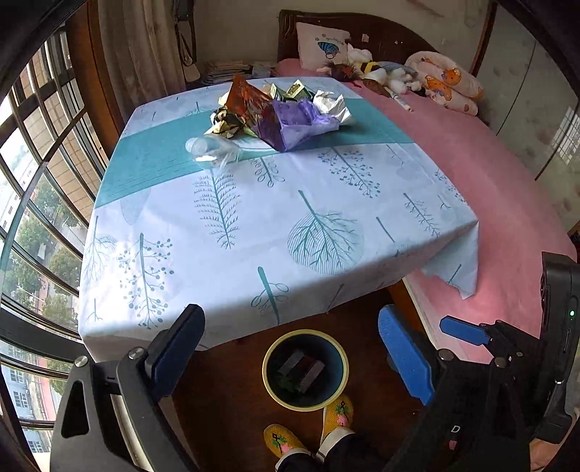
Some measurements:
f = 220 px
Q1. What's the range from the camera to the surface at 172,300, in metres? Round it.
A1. About 0.21 metres

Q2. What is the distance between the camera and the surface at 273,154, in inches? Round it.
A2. About 13 inches

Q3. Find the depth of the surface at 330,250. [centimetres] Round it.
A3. About 25 centimetres

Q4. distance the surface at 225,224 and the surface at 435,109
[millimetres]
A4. About 1500 millimetres

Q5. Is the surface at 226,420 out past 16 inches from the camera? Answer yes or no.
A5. Yes

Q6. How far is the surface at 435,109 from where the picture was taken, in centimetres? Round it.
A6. About 100 centimetres

